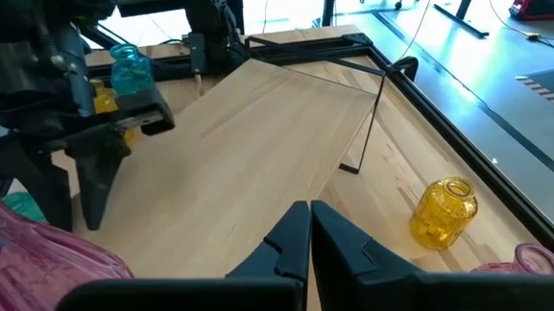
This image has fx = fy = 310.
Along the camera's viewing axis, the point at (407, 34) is 110.2 inches out.
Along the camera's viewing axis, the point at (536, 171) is 64.3 inches out.
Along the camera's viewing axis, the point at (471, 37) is 108.1 inches out.
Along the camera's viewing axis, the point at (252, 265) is 2.4 inches out.
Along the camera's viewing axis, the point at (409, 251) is 15.9 inches out.
